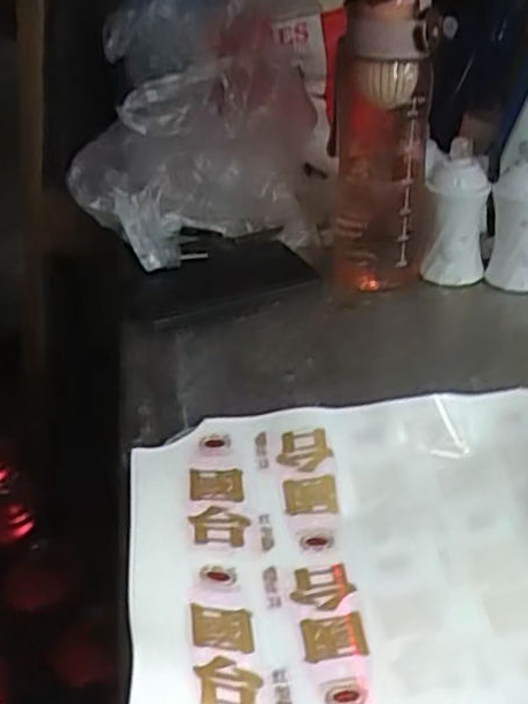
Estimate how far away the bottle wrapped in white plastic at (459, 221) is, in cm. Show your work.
Edges: (461, 137), (450, 288)
Actual span ≈ 13.5 cm
Apparent span = √((461 - 450)² + (288 - 137)²) = 151 px
Focal length ≈ 790 px
Depth = focal length × actual span / apparent span = 790 × 13.5 / 151 = 70.6 cm
